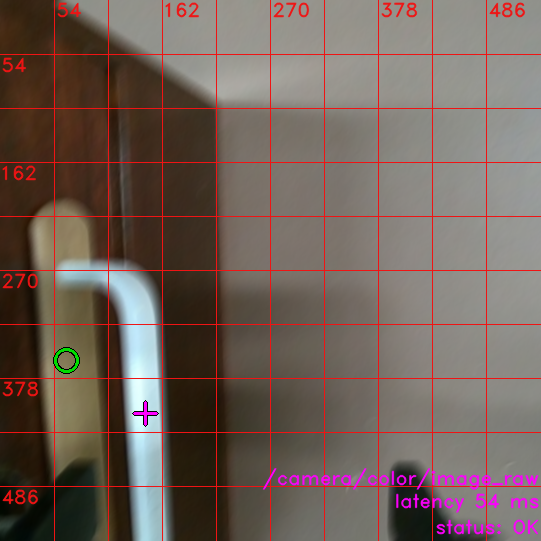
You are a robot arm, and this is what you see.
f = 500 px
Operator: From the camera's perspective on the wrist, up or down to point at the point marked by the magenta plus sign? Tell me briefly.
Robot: Move the hand up.
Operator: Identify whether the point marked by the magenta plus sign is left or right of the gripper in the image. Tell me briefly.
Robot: Pretty sure it's left.
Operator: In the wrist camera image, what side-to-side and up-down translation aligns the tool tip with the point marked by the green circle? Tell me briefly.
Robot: Shift it 5.7 centimetres to the left and 4.3 centimetres up.
